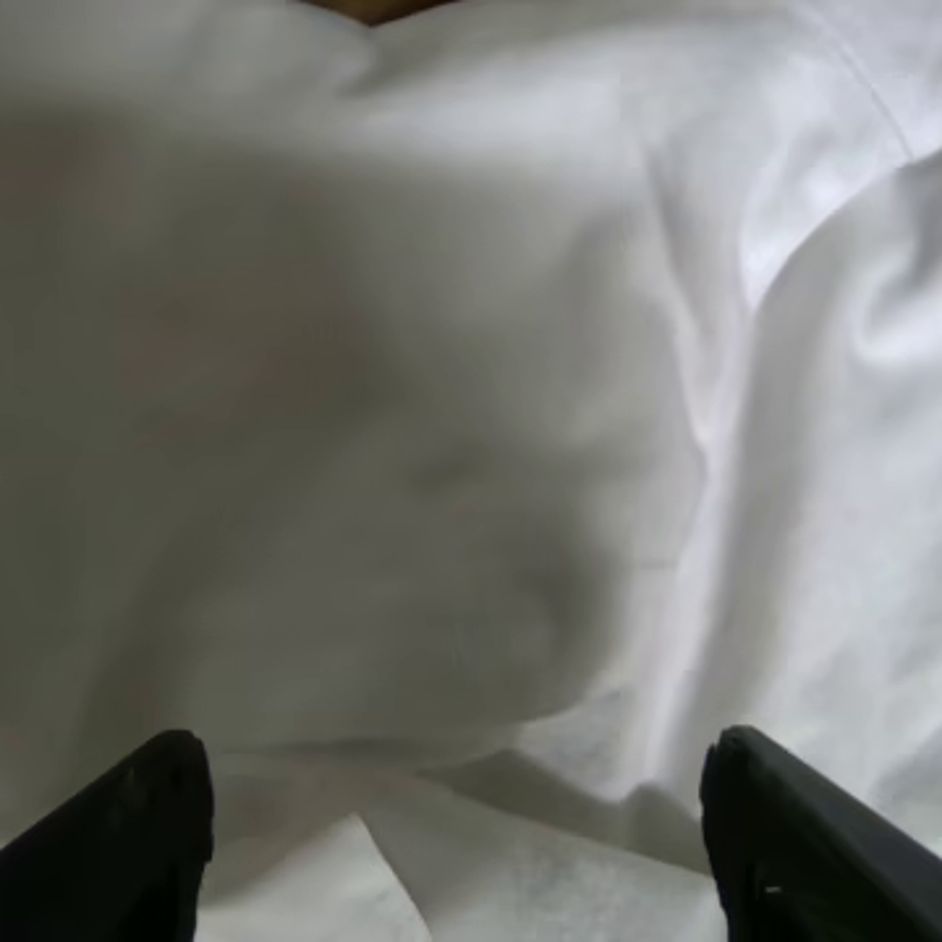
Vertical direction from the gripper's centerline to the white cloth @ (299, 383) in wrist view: up
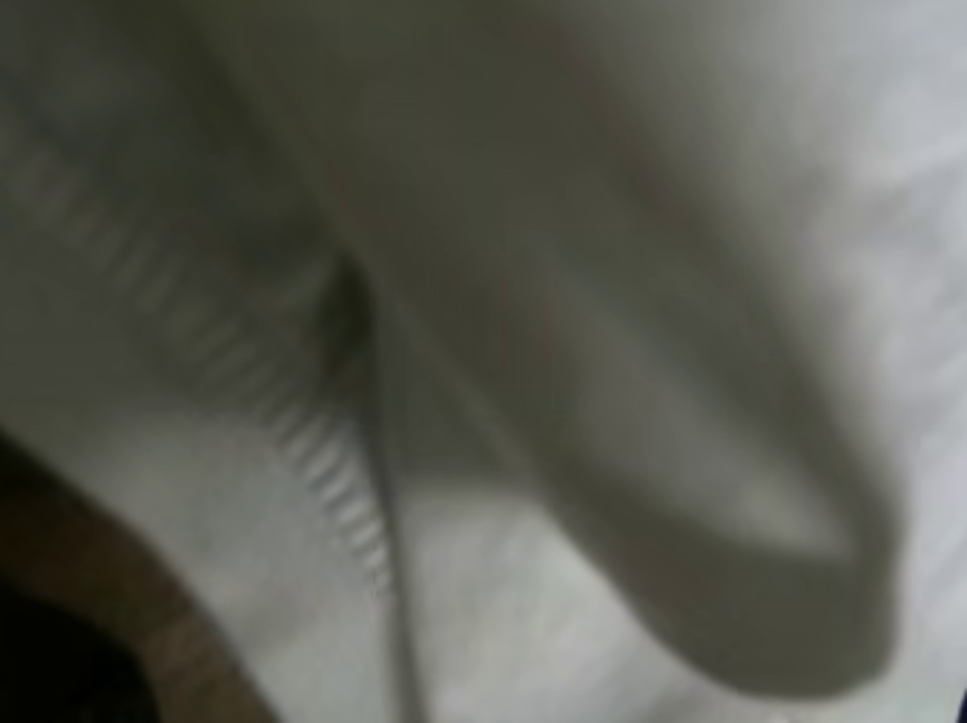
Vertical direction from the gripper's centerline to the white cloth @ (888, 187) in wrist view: up
